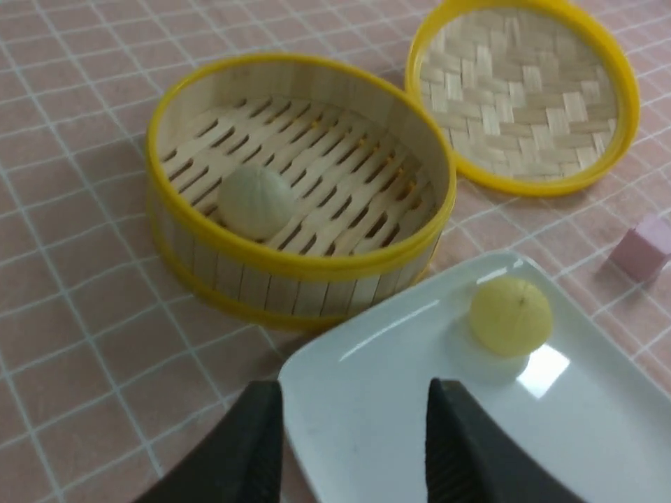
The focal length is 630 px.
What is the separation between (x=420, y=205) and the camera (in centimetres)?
47.1

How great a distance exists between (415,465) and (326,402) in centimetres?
6.3

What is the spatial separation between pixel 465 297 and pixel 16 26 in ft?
1.513

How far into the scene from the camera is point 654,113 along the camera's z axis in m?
0.673

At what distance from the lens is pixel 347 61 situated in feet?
2.069

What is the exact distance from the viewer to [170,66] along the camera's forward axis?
573mm

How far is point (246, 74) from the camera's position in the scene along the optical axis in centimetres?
49.9

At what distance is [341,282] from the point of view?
0.378 metres

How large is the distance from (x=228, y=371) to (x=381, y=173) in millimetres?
195

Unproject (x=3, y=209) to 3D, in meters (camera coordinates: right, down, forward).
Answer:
(-0.230, -0.029, 0.437)

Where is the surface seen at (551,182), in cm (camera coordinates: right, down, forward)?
(18.6, -5.9, 54.6)

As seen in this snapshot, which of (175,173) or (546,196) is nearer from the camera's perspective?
(175,173)

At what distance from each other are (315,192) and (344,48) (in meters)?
0.248

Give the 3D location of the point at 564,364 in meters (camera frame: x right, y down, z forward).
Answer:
(0.156, 0.077, 0.432)

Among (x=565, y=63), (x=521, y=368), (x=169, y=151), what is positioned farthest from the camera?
(x=565, y=63)

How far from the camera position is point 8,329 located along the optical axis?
0.380 meters

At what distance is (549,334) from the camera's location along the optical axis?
41.1 cm

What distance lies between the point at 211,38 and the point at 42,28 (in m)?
0.150

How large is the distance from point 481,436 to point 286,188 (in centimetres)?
33.6

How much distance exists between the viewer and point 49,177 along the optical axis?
1.522ft

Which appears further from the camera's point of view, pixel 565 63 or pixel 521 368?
pixel 565 63

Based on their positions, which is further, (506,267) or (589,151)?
(589,151)

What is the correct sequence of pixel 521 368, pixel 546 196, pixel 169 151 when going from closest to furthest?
pixel 521 368
pixel 169 151
pixel 546 196
